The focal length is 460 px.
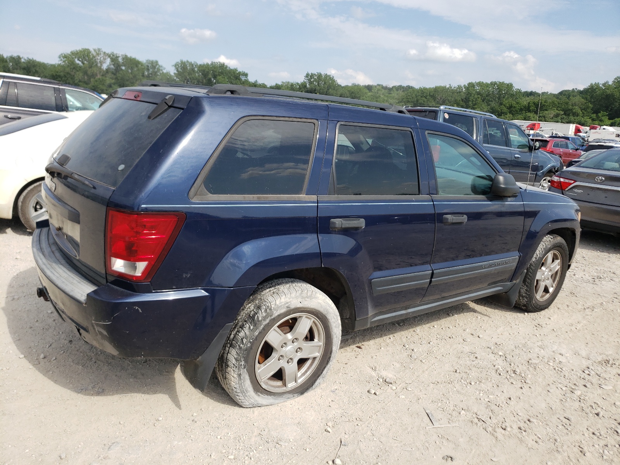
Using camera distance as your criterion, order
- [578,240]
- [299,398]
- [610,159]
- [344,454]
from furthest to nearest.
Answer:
1. [610,159]
2. [578,240]
3. [299,398]
4. [344,454]

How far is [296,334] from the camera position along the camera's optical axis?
2.82 metres

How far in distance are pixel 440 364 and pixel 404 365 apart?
0.30m

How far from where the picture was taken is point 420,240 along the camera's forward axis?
3.29m

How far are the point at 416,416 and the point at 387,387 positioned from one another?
335 mm

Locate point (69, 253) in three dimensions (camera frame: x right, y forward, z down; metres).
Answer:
(-1.41, 2.68, 0.12)

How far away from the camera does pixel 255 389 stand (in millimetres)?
2754

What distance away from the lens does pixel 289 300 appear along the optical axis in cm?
268

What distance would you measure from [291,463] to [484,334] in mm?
2402

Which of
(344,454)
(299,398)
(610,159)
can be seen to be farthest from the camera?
(610,159)

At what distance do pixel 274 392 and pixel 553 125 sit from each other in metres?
53.4

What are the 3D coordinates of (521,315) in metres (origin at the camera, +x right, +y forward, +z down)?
(2.13, 4.63, 0.84)

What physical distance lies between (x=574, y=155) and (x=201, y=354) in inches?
1047

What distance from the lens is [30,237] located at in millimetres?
5520

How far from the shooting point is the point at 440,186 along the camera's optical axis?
3.48 m

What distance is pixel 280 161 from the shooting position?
2686mm

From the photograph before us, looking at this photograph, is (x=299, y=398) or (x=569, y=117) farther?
(x=569, y=117)

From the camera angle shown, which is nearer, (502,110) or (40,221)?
(40,221)

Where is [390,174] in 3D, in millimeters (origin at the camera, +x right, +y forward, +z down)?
(565, 3211, -408)

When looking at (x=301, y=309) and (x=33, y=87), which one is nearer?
(x=301, y=309)

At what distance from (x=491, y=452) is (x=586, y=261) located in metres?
5.04

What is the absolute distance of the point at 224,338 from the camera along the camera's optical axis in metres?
2.53

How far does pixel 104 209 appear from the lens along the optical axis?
7.54 ft
